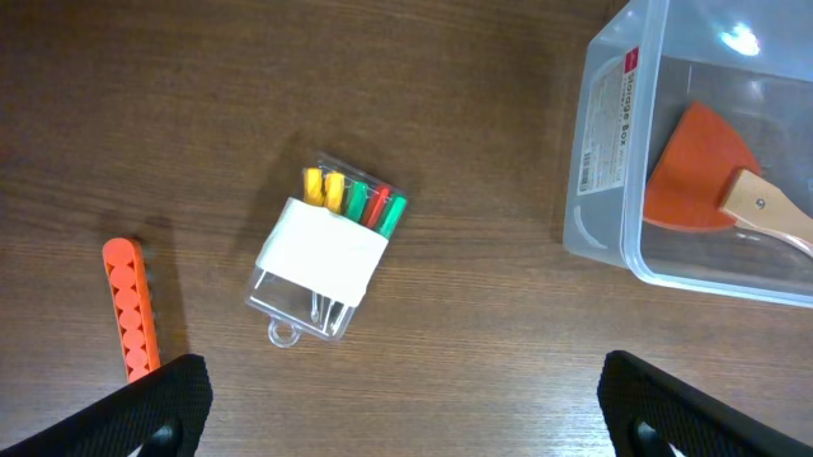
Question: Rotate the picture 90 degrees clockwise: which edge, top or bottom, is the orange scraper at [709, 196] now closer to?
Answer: bottom

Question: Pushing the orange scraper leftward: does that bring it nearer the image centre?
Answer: yes

